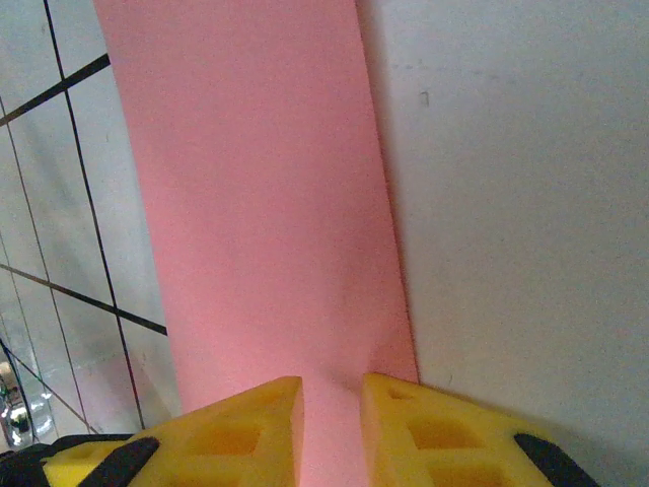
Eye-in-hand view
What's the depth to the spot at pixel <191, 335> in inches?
5.5
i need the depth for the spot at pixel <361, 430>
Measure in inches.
3.7
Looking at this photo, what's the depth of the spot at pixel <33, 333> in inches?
12.4
